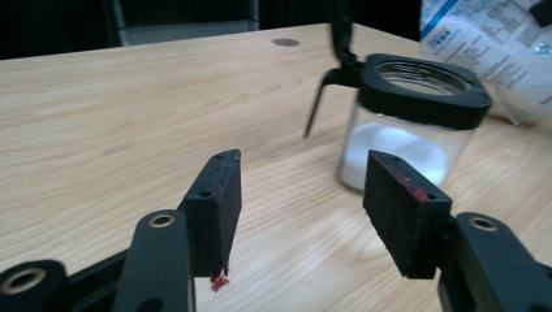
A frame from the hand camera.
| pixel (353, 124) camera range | 19.0 cm |
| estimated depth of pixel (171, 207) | 18.8 cm |
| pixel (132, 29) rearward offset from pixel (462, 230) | 136.2 cm |
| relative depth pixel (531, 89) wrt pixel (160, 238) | 21.9 cm |
